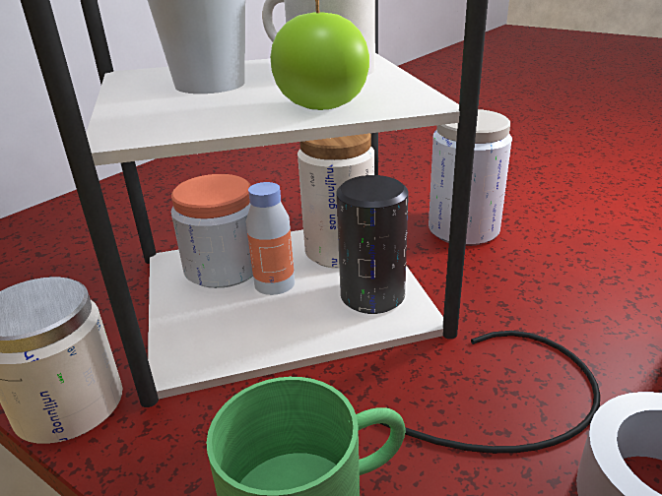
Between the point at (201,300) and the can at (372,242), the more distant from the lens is the point at (201,300).
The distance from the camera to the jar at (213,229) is 56 cm.
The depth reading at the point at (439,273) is 62 cm.
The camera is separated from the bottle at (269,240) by 55 cm.
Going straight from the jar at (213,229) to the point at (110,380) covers 17 cm.
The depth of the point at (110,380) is 46 cm.
